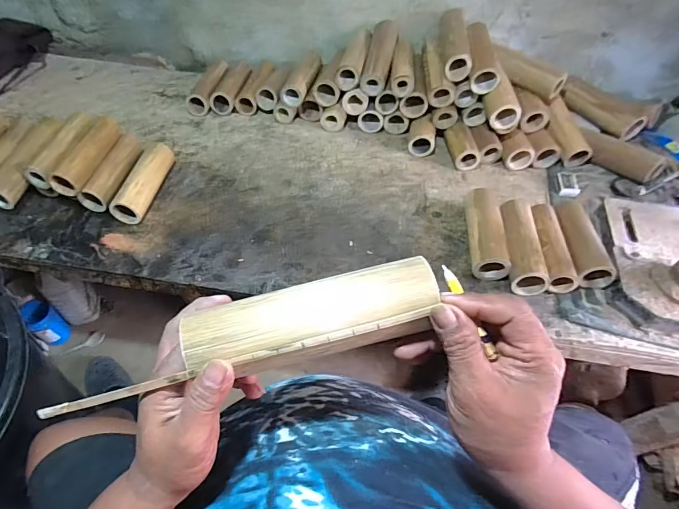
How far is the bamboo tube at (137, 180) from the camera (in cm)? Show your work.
Opposite edges: (168, 146), (119, 222)
True span ≈ 17.7 cm
Span in pixels = √((168 - 119)² + (222 - 146)²) = 90 px
Focal length ≈ 410 px
Distance from the camera = focal length · true span / span in pixels = 410 · 17.7 / 90 = 80.6 cm
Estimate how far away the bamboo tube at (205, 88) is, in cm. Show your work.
Opposite edges: (222, 60), (198, 116)
True span ≈ 15.0 cm
Span in pixels = √((222 - 198)² + (116 - 60)²) = 61 px
Distance from the camera = focal length · true span / span in pixels = 410 · 15.0 / 61 = 100.8 cm
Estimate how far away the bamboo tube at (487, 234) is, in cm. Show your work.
Opposite edges: (482, 189), (492, 280)
True span ≈ 16.3 cm
Span in pixels = √((492 - 482)² + (280 - 189)²) = 92 px
Distance from the camera = focal length · true span / span in pixels = 410 · 16.3 / 92 = 72.6 cm
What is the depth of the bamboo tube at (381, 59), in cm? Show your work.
Opposite edges: (388, 20), (369, 97)
True span ≈ 17.3 cm
Span in pixels = √((388 - 369)² + (97 - 20)²) = 79 px
Distance from the camera = focal length · true span / span in pixels = 410 · 17.3 / 79 = 89.8 cm
